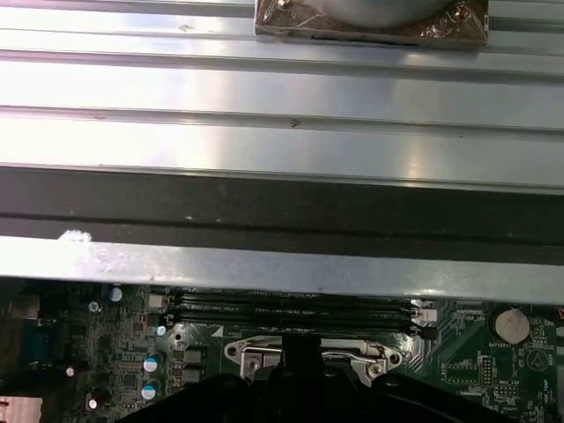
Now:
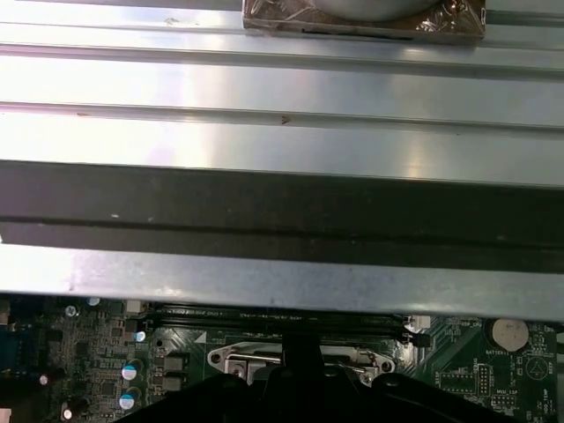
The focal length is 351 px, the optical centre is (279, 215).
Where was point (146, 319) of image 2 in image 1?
[167, 314]
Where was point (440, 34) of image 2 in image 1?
[444, 40]
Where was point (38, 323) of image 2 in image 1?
[62, 318]
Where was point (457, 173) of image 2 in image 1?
[461, 173]
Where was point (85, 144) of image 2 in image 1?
[104, 147]
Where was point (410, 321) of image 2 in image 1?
[417, 315]
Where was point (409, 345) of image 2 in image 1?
[416, 337]
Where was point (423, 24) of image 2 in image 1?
[428, 30]
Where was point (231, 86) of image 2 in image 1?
[243, 91]
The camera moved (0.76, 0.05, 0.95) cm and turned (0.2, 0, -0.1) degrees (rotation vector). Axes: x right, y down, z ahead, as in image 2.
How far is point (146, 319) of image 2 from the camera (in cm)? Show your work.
Match in image 1: (167, 314)
Lens distortion: small
Corrected for the turn = (167, 314) rotated by (-0.2, 0, 0.1) degrees = (167, 315)
Parallax in x = 167 - 146 = 21 px
Pixels from centre = 167 - 279 = -112 px
Depth = (focal length · move right - pixels from centre · move ahead) / parallax = (351 · 0.76 - (-112) · 0.95) / 21 = (266.76 - (-106.4)) / 21 = 373.16 / 21 = 17.8 cm
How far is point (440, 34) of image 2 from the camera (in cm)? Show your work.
Match in image 1: (444, 40)
Lens distortion: small
Corrected for the turn = (444, 40) rotated by (-0.2, 0, 0.1) degrees = (444, 42)
Parallax in y = 42 - 34 = 8 px, too small to triangulate
Estimated depth ≈ 22.6 cm
